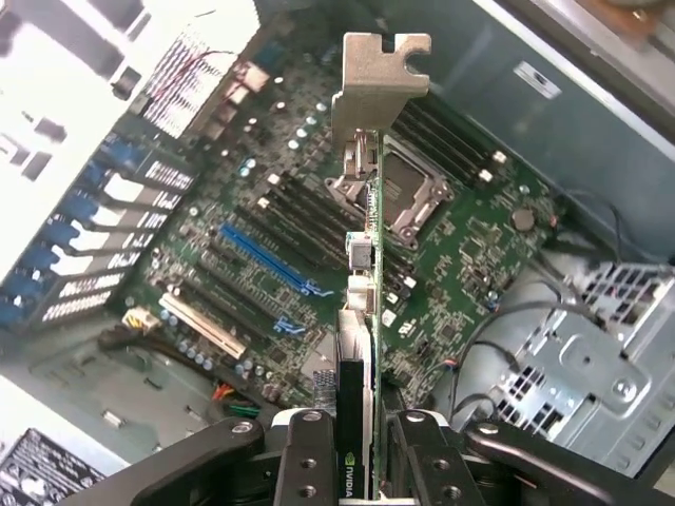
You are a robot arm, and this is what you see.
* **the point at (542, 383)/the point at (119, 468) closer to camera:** point at (119, 468)
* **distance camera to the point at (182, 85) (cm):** 29
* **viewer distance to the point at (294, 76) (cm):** 37
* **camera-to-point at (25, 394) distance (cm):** 23
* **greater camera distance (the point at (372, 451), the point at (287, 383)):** point at (287, 383)
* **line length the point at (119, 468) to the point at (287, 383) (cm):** 17
